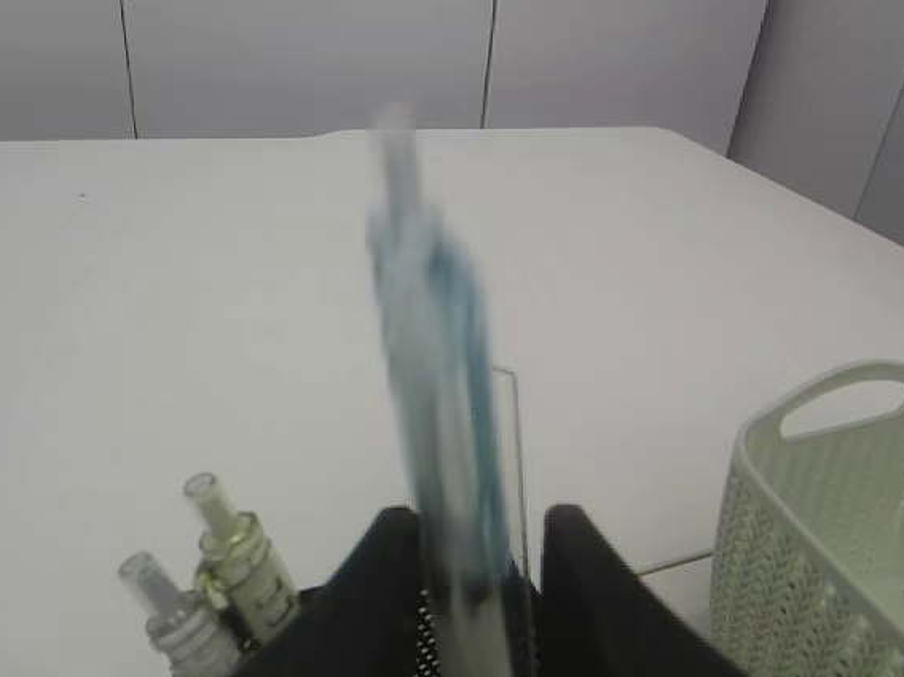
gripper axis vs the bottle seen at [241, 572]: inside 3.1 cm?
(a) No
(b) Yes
(a)
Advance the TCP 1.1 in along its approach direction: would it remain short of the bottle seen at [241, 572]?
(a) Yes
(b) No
(b)
